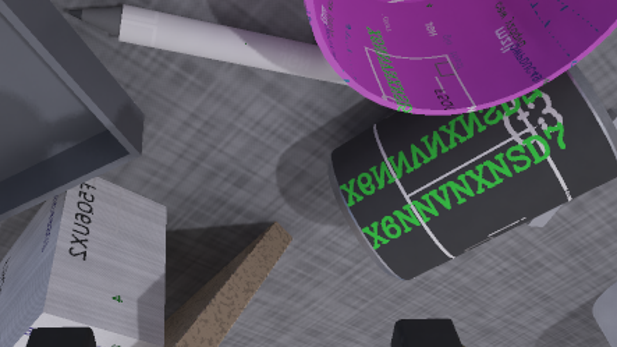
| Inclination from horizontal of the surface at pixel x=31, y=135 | 0° |
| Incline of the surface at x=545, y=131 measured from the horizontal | 41° |
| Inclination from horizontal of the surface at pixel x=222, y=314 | 90° |
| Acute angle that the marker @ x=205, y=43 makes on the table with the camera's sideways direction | 19° |
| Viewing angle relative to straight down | 44° |
